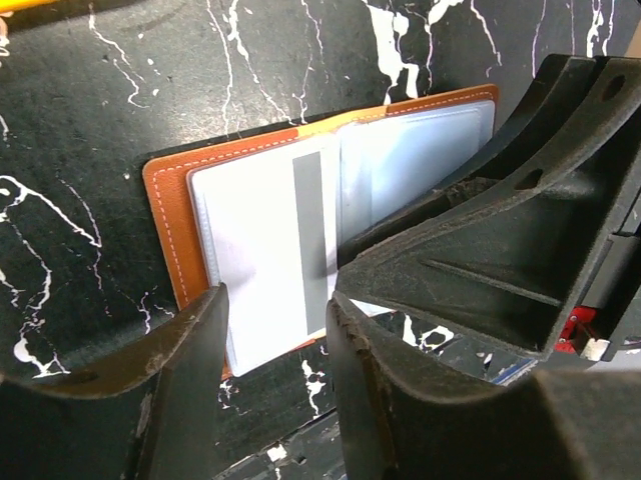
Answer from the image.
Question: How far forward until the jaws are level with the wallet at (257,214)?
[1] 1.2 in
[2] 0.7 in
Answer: [1] 1.2 in

